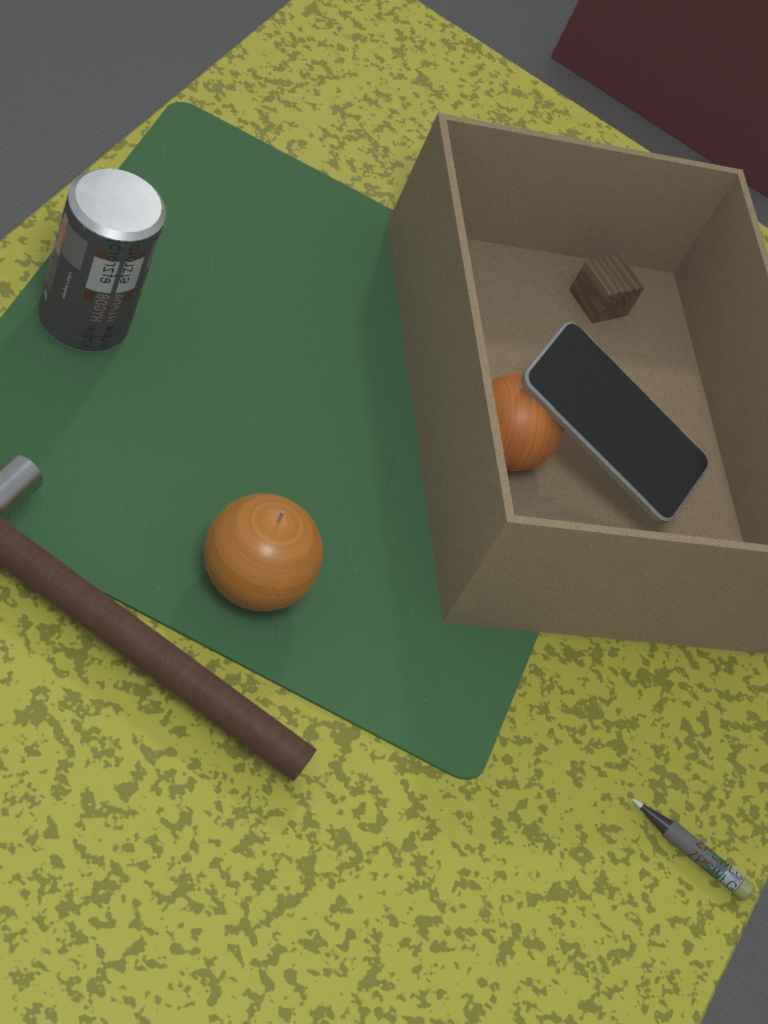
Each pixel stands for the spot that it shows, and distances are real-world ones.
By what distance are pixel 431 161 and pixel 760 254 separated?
263 mm

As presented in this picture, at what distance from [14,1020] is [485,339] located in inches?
25.88

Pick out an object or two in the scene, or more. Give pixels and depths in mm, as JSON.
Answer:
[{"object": "marker", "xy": [699, 853], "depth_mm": 1221}, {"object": "can", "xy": [100, 259], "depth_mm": 1240}]

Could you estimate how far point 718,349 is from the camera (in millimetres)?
1482

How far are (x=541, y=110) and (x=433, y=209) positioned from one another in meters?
0.309

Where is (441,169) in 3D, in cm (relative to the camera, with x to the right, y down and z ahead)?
(4.3, -25.4, 138.5)

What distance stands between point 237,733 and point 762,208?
2.046 meters

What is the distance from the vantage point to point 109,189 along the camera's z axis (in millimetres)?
1245

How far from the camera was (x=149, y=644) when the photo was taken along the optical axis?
1161 mm

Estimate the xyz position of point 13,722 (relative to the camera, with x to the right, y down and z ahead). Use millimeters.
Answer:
(-224, 127, 1130)

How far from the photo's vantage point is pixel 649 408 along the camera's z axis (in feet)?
4.472

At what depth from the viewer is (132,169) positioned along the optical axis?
4.725ft

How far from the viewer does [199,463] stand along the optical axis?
1.291m

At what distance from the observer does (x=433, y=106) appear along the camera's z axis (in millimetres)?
1608

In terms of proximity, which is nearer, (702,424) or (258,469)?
(258,469)

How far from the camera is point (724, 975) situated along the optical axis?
211.1 cm

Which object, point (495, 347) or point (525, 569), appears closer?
point (525, 569)

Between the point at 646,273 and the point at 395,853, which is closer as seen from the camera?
the point at 395,853
